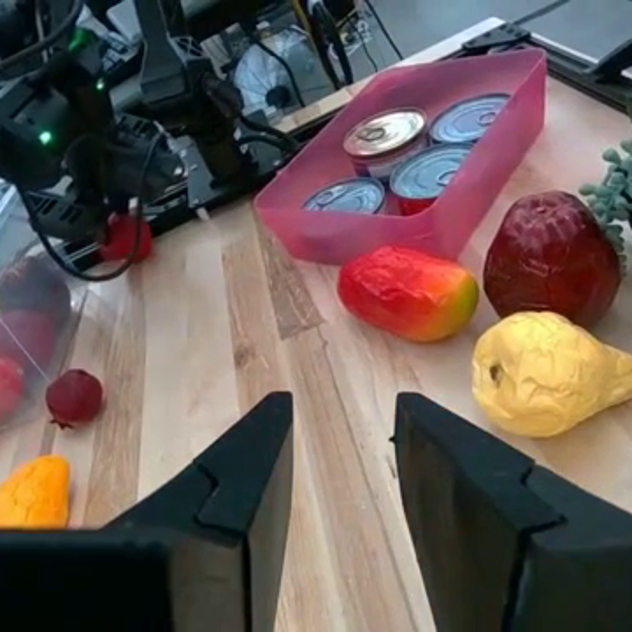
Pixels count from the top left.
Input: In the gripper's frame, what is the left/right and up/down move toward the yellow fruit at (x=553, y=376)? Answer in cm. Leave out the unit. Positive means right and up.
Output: (11.8, -6.8)
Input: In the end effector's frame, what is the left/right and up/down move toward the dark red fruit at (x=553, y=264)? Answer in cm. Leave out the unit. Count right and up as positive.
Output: (14.0, -2.9)
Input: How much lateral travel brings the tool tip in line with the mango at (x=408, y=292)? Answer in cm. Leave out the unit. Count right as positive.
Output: 6.7
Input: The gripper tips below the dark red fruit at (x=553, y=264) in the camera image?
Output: yes
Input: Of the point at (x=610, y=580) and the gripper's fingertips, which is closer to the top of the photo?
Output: the gripper's fingertips
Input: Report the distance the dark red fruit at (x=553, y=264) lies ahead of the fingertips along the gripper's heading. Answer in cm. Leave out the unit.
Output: 22.2
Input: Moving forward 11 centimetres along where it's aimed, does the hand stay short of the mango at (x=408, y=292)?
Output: yes
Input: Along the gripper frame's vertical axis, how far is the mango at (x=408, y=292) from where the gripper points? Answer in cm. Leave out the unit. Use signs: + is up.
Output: -6.2
